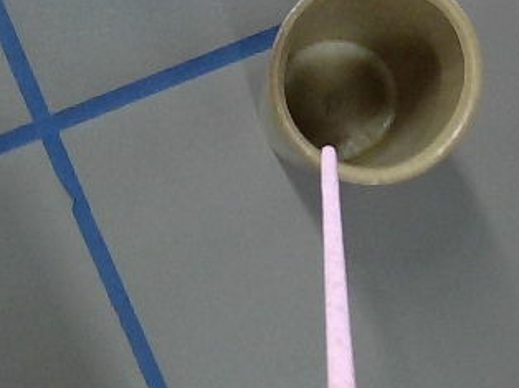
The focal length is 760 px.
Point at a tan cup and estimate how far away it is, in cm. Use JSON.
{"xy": [374, 60], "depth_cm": 40.7}
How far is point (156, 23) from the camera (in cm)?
41.1
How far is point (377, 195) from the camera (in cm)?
42.8
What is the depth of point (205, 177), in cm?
42.1
